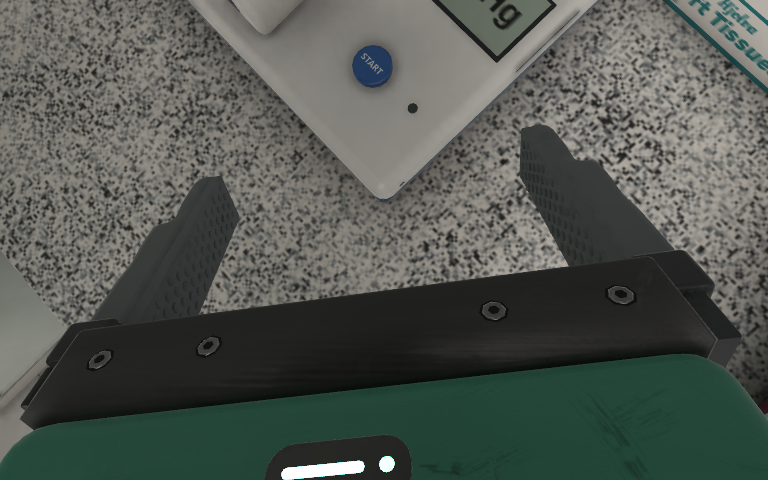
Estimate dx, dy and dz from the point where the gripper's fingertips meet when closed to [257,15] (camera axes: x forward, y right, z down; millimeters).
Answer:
(119, -78, -123)

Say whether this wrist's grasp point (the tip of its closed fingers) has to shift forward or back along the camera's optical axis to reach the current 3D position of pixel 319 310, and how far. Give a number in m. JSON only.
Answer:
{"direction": "back", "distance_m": 0.084}

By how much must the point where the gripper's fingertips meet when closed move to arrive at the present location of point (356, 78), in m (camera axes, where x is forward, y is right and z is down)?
(0.134, -0.014, -0.087)

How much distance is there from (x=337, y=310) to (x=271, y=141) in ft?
1.003

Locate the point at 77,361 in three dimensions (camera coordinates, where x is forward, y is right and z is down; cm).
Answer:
(7.9, -5.6, 2.2)

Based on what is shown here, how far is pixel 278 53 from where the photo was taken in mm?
307

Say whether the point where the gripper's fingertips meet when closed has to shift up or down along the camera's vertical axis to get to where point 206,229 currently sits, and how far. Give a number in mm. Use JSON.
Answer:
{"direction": "down", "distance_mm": 21}

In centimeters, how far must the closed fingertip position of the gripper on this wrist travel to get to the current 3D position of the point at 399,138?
14.2

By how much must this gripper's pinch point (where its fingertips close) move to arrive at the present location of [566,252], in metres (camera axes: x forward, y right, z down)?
(-0.042, 0.056, 0.028)

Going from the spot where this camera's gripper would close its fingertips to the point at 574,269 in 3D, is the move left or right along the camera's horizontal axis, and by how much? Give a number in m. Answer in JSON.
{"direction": "right", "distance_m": 0.039}

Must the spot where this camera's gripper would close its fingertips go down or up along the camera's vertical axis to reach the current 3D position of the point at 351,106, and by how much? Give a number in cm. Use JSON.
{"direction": "up", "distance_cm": 6.9}

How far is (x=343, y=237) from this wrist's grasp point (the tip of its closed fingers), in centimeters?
18.8

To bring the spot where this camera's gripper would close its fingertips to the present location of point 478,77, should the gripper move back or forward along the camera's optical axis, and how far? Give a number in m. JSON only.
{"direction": "forward", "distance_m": 0.131}

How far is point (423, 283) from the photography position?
13.40 inches

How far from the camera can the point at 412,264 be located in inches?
13.46

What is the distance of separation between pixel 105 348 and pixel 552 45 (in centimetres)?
34.5

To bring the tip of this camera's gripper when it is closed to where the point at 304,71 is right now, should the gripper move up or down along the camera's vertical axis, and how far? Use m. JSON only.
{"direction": "up", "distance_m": 0.095}

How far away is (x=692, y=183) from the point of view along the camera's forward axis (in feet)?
1.070

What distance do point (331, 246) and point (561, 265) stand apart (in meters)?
0.182

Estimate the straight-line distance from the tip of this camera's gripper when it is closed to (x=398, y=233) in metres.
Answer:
0.183
